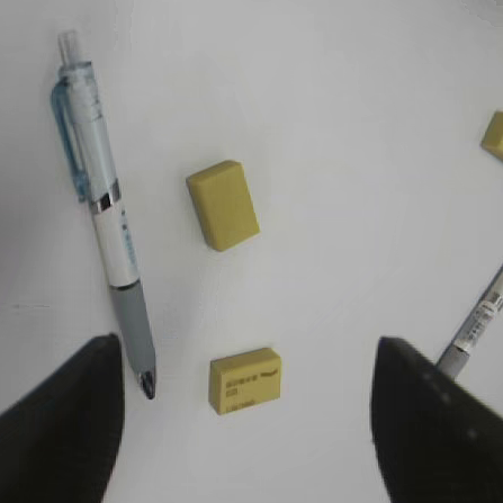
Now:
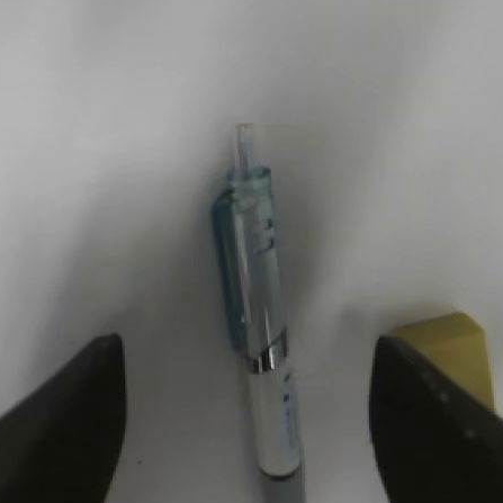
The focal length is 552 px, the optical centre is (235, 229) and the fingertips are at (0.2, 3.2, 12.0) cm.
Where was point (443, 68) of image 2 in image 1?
out of view
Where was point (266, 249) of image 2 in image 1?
[95, 118]
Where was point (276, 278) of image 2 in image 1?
[106, 141]
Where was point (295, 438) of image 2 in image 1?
[133, 256]
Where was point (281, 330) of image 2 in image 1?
[114, 180]
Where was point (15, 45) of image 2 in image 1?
out of view
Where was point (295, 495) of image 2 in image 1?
[137, 298]
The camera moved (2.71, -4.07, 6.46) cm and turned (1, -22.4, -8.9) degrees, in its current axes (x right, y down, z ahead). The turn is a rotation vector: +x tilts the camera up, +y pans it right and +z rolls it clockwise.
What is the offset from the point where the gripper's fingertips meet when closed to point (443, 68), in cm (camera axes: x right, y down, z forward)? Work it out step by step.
Same point in image 1: out of view, so can't triangulate
Estimated depth ≈ 13.1 cm
Right of the camera = (x − centre x) × depth ÷ focal length = (443 − 235) × 13.1 ÷ 552 = 4.9 cm
Down from the camera = (y − centre y) × depth ÷ focal length = (68 − 229) × 13.1 ÷ 552 = -3.8 cm
Offset = (right, down, depth) − fingertips = (4.9, -3.8, 13.1) − (0.2, 3.2, 12.0) = (4.7, -7.0, 1.1) cm
Between the fingers? no
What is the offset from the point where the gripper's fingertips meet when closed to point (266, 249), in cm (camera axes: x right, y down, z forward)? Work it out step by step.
Same point in image 1: (95, 118)
Lens distortion: small
Corrected for the turn = (95, 118) rotated by (-1, 22.4, 8.9) degrees = (331, 126)
Disparity in y = 126 − 249 = -123 px
Pixels from centre = 126 − 229 = -103 px
Depth = (focal length × move down − pixels from centre × move ahead) ÷ disparity = (552 × (-4.07) − (-103) × 6.46) ÷ (-123) = (-2246.64 − (-665.38)) ÷ (-123) = -1581.26 ÷ (-123) = 12.9 cm
Right of the camera = (x − centre x) × depth ÷ focal length = (266 − 235) × 12.9 ÷ 552 = 0.7 cm
Down from the camera = (y − centre y) × depth ÷ focal length = (249 − 229) × 12.9 ÷ 552 = 0.5 cm
Offset = (right, down, depth) − fingertips = (0.7, 0.5, 12.9) − (0.2, 3.2, 12.0) = (0.5, -2.7, 0.9) cm
Between the fingers? no
